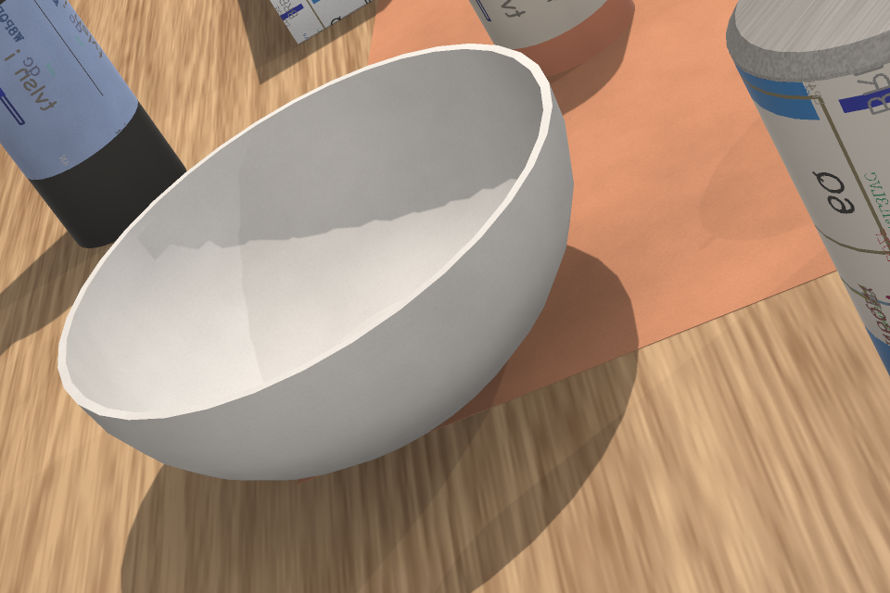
1. Distance of the bowl seen at column 327, row 268 from camera < 300 millimetres?
A. Yes
B. No
B
2. The spot at pixel column 783, row 12 and the spot at pixel column 583, row 528: which of them is farther from the lens?
A. the spot at pixel column 783, row 12
B. the spot at pixel column 583, row 528
B
3. Range to the spot at pixel column 9, row 149?
A. 771 millimetres
B. 1142 millimetres
A
4. I'd like to know how much farther the spot at pixel column 20, row 563 is than the spot at pixel column 368, row 432 from where the camera is.
A. 76 millimetres
B. 110 millimetres
B
5. Q: distance between the spot at pixel column 9, row 149 and the bowl seen at column 327, row 268?
A. 138 millimetres
B. 212 millimetres
B
6. How far apart are the spot at pixel column 542, row 135 and the spot at pixel column 583, row 528 in real space, point to point?
A. 248 millimetres
B. 168 millimetres
C. 365 millimetres
D. 114 millimetres
D
